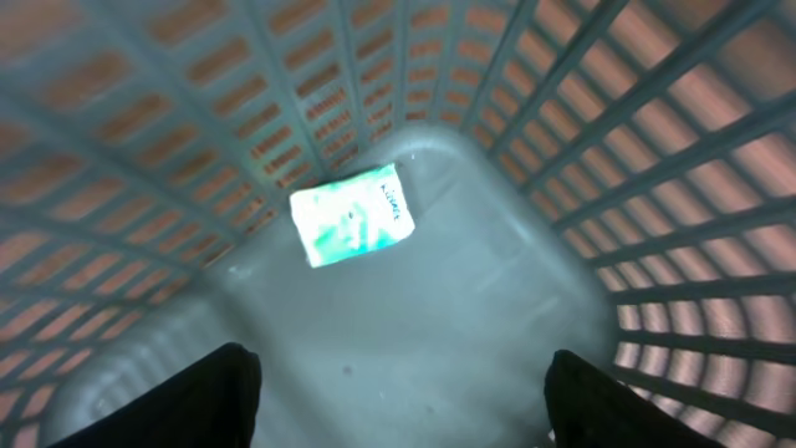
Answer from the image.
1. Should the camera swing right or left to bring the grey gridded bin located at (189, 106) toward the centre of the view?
left
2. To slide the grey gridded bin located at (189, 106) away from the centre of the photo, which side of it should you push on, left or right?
right
